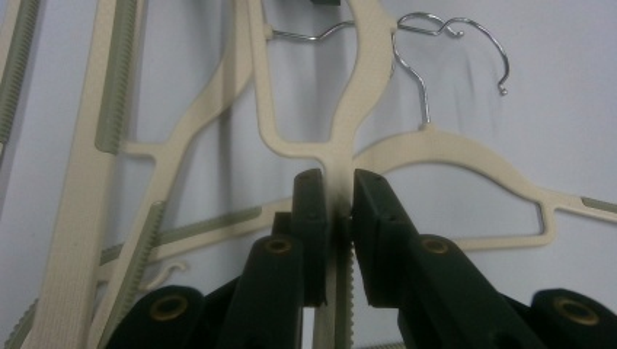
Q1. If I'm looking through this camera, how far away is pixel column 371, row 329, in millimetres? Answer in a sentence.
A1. The depth of pixel column 371, row 329 is 163mm.

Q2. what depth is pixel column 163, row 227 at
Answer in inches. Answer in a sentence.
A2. Along the camera's viewing axis, pixel column 163, row 227 is 6.0in out.

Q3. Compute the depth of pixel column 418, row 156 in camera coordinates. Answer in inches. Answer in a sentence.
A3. In this image, the depth of pixel column 418, row 156 is roughly 7.3in.

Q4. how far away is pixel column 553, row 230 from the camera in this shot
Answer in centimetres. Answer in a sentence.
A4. Along the camera's viewing axis, pixel column 553, row 230 is 19.3cm out.

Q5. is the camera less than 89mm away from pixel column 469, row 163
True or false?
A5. false

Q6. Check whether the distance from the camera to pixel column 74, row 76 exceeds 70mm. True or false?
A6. true

